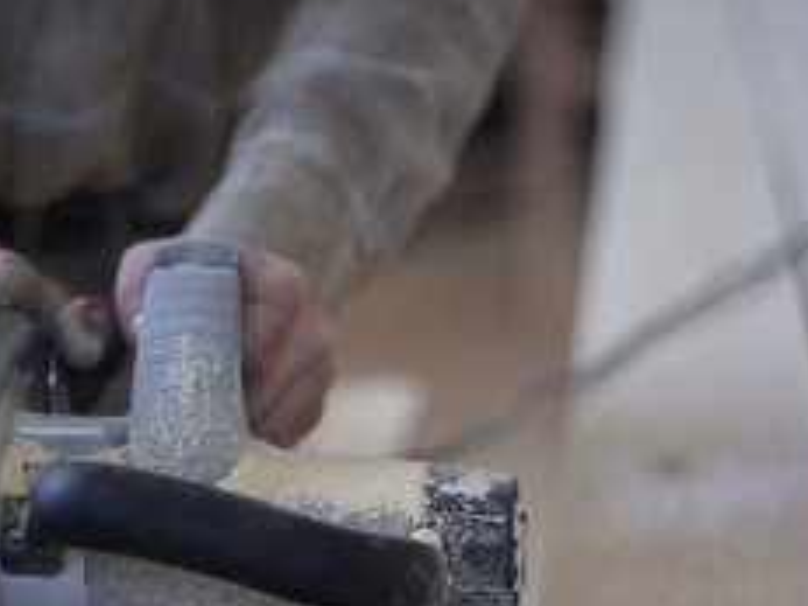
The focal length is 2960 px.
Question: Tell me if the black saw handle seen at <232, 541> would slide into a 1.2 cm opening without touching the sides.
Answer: no

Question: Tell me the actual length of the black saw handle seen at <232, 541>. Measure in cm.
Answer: Around 14 cm long.

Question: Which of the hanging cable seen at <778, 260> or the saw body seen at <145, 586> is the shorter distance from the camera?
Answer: The saw body is in front.

